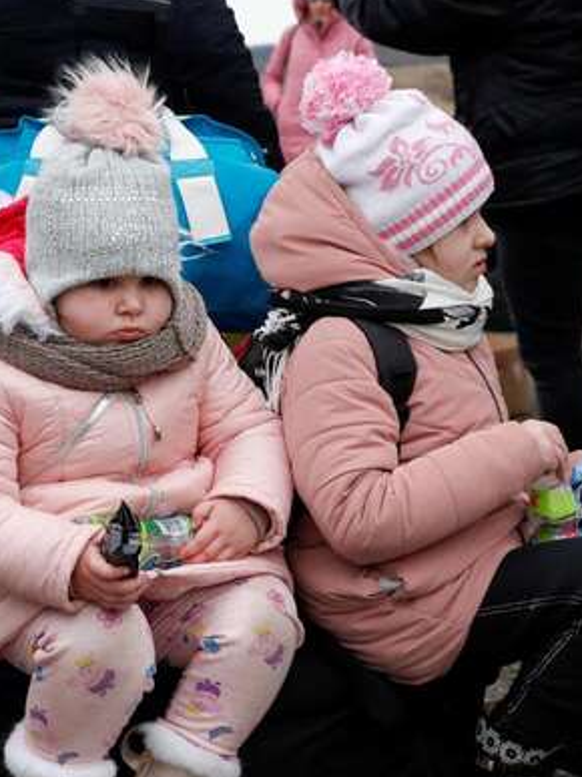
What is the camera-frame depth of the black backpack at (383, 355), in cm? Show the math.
Edge pixels: (245, 341), (416, 382)
Actual size across the line of sight ≈ 29.1 cm
Size in the image = √((416 − 245)² + (382 − 341)²) = 176 px
Focal length ≈ 1680 px
Depth = focal length × actual size ÷ size in the image = 1680 × 29.1 ÷ 176 = 277.8 cm
